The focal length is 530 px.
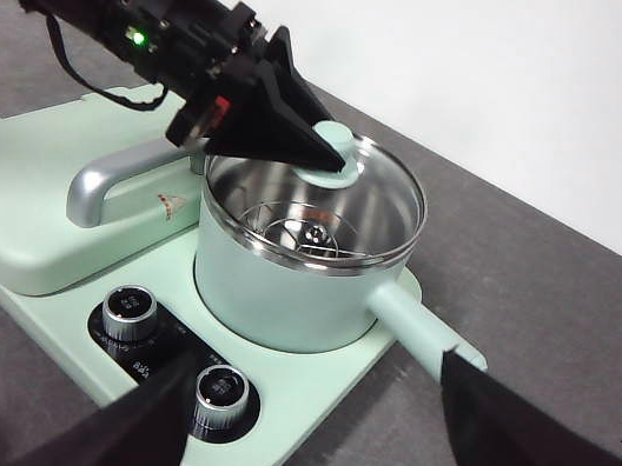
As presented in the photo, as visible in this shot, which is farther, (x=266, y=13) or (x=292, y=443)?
(x=266, y=13)

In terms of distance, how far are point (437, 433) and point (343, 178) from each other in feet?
0.715

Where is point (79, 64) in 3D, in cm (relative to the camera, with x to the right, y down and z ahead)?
(-31.1, -22.8, 72.7)

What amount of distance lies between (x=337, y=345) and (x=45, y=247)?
0.207 m

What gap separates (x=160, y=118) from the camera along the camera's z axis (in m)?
0.500

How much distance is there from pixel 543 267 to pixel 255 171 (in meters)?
0.397

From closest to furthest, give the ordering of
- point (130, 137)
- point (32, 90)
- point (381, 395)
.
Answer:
point (381, 395) < point (130, 137) < point (32, 90)

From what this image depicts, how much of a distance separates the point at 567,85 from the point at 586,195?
143mm

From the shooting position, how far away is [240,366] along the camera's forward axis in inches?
13.95

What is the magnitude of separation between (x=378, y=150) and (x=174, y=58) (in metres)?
0.171

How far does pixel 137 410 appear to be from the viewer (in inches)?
3.66

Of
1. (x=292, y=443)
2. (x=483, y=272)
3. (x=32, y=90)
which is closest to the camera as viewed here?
(x=292, y=443)

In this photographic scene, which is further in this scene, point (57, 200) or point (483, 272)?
point (483, 272)

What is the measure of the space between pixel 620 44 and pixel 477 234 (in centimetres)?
26.5

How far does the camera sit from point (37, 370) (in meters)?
0.379

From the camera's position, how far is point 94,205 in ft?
1.199

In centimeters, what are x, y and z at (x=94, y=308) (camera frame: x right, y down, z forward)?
(-14.5, 5.1, 35.9)

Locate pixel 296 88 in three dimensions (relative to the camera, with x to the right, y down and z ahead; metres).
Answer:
(-0.010, -0.100, 0.371)

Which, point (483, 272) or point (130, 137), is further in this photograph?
point (483, 272)

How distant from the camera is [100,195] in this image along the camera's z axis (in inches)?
14.38

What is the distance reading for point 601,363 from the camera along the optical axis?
1.699 ft

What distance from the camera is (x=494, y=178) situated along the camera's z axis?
2.455 ft

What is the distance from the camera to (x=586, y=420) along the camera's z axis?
0.458m
